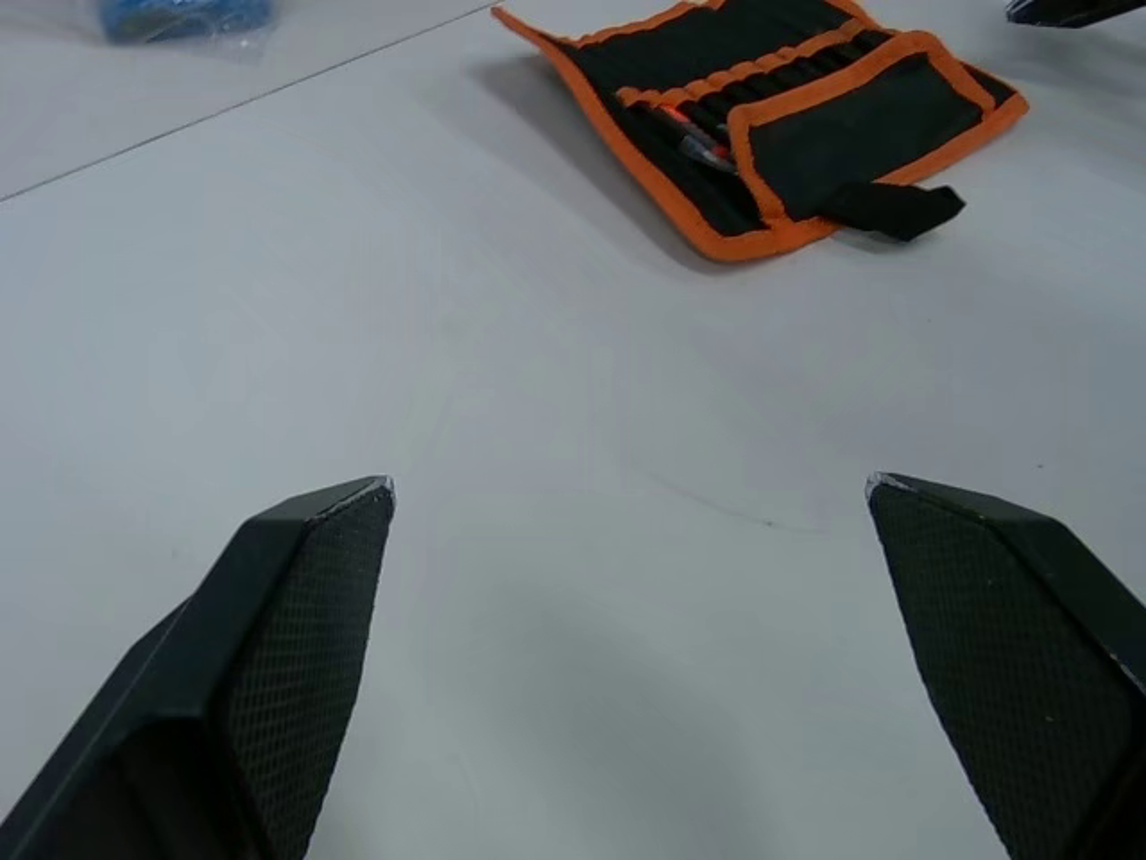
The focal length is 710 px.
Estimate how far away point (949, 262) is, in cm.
26.5
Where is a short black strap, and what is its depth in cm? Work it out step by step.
Pixel: (901, 214)
Opposite edges: (821, 208), (955, 215)
Size in the image = √((955 - 821)² + (215 - 208)²) = 134 px
Physical size ≈ 4.8 cm
Depth = focal length × physical size / size in the image = 710 × 4.8 / 134 = 25.4 cm
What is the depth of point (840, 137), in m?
0.29
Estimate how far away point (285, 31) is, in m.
0.36
